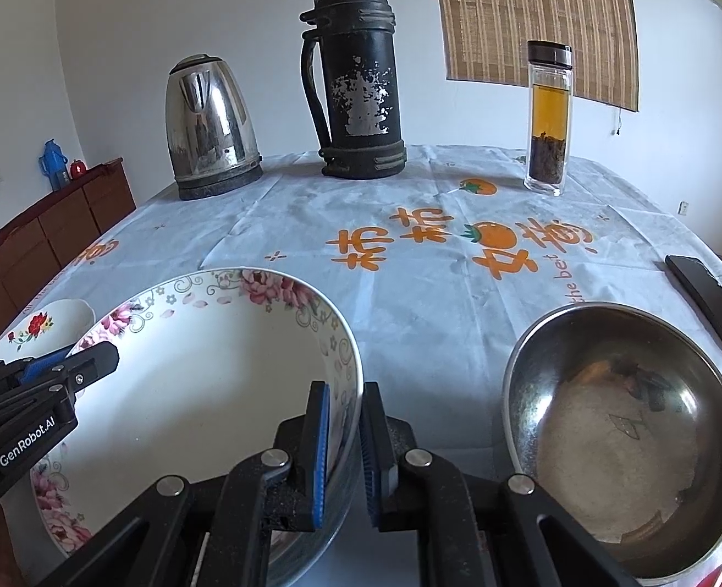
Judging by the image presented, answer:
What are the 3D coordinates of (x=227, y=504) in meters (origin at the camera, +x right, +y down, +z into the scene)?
(-0.027, 0.044, 0.056)

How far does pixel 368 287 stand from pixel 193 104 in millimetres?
428

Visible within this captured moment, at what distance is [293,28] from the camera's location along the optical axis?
4.338 ft

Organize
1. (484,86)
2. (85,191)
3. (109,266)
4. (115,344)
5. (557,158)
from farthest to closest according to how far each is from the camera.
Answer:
1. (85,191)
2. (484,86)
3. (557,158)
4. (109,266)
5. (115,344)

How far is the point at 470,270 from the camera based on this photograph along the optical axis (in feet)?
0.887

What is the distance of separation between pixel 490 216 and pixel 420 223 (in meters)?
0.086

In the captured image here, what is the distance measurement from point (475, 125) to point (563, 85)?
4.652 feet

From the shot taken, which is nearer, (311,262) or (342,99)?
(311,262)

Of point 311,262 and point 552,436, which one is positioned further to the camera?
point 311,262

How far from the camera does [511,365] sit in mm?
114

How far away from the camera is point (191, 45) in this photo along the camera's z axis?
1366 millimetres

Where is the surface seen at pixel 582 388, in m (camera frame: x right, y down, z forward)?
(0.105, 0.043, 0.129)

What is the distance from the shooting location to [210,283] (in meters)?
0.187

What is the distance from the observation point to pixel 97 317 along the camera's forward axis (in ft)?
0.845

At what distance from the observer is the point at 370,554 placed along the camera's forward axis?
0.110 m

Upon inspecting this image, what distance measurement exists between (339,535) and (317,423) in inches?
2.87

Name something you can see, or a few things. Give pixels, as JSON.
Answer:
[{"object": "round shiny metal bowl", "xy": [626, 448]}]

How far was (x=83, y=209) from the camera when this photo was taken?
5.112 feet
